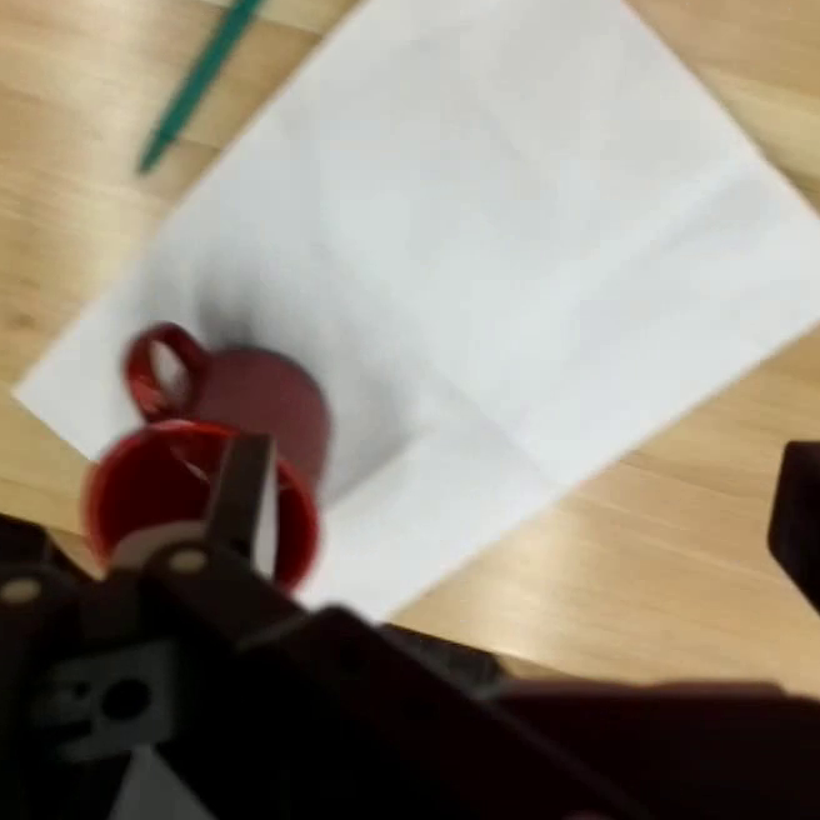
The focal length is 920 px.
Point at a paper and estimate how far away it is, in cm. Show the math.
Location: (490, 224)
Opposite edges: (251, 122), (579, 482)
Span in pixels = √((579 − 251)² + (482 − 122)²) = 487 px
Physical span ≈ 21.1 cm
Depth = focal length × physical span ÷ span in pixels = 920 × 21.1 ÷ 487 = 39.9 cm
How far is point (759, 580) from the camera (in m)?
0.430
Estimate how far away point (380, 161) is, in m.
0.361
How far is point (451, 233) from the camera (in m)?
0.371
